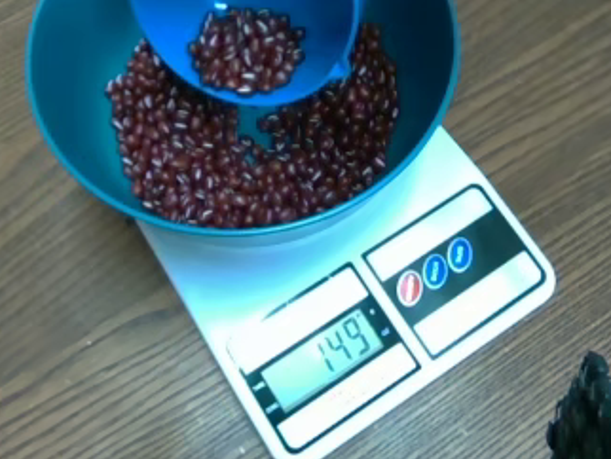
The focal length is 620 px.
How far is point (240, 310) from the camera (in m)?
0.277
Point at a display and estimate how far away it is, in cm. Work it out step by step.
Location: (344, 344)
Endpoints: (273, 392), (371, 327)
Apparent size = sqrt((371 - 273)^2 + (392 - 327)^2) = 118 px
Real size: about 5.1 cm
Depth = focal length * real size / apparent size = 620 * 5.1 / 118 = 26.8 cm
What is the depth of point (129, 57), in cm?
29.8
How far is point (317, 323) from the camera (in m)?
0.275
